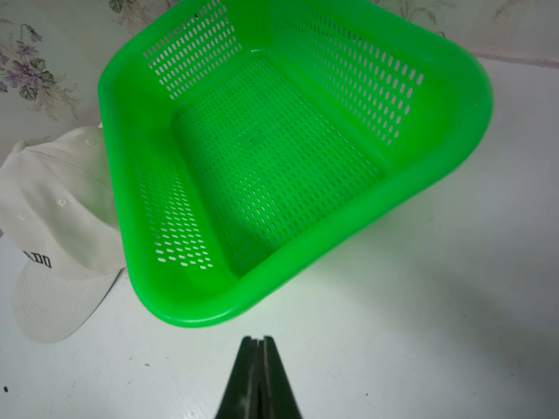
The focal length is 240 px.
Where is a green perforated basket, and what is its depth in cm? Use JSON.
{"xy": [285, 114], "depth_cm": 30.8}
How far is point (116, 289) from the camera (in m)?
0.298
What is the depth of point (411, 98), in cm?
18.9
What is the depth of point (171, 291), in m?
0.166
